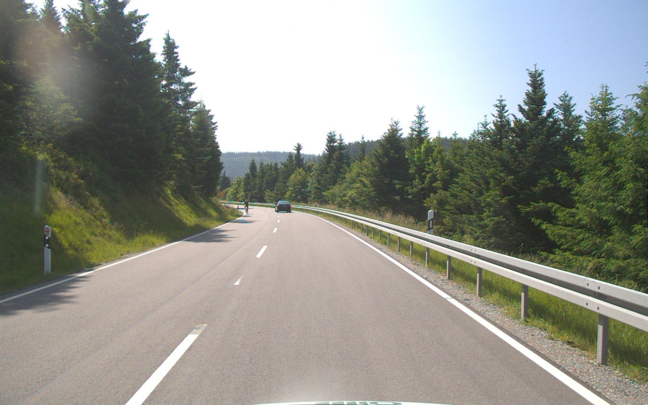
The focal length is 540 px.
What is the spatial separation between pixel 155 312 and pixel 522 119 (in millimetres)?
23469

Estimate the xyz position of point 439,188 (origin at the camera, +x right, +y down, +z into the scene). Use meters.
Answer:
(9.10, -0.83, 44.98)

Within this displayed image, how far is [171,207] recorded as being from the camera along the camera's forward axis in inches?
1437

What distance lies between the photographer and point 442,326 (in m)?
6.74

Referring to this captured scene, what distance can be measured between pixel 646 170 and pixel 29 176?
20.4 metres

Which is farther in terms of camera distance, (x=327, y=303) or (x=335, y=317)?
(x=327, y=303)

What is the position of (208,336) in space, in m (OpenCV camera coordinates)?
(-1.40, 1.52, 6.31)

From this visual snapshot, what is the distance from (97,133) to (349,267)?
810 inches

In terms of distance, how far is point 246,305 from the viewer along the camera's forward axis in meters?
8.07

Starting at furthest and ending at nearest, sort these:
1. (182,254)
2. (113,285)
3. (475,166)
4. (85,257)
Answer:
(475,166) > (182,254) > (85,257) > (113,285)

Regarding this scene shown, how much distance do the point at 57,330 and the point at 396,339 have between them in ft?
13.4

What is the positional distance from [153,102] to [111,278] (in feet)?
75.2

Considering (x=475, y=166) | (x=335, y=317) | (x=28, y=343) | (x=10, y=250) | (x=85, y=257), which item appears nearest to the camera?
(x=28, y=343)

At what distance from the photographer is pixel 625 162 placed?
14.6 m

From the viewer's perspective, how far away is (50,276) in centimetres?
1176

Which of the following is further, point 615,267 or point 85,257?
point 85,257

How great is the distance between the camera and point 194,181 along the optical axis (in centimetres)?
5771

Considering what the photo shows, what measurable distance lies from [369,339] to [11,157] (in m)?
17.2

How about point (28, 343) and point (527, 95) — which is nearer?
point (28, 343)

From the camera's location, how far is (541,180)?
991 inches

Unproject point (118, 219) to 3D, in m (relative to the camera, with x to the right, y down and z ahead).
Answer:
(-9.22, 0.85, 23.82)

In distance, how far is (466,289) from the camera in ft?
32.3

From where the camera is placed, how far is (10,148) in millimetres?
18473
